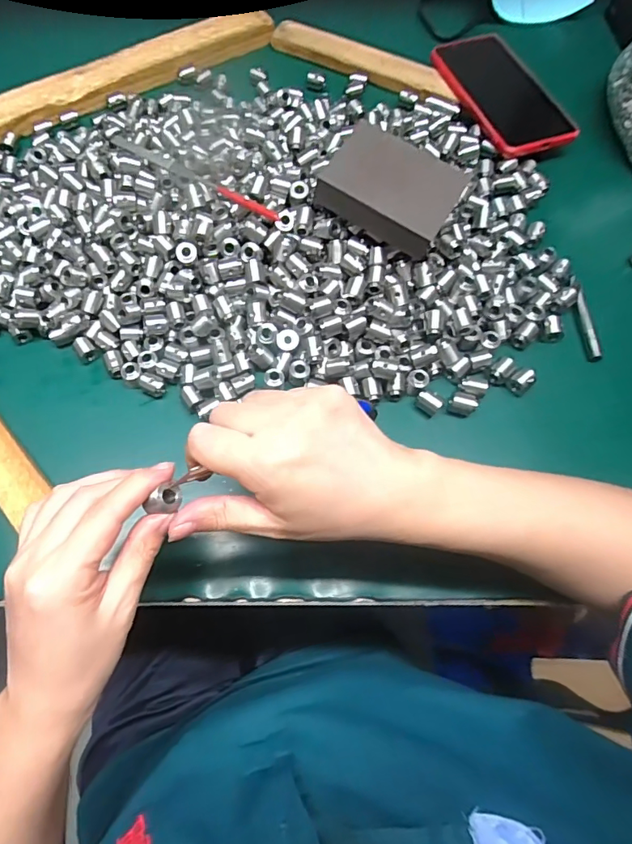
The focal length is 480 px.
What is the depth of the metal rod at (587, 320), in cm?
39.8
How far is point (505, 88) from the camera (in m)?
0.472
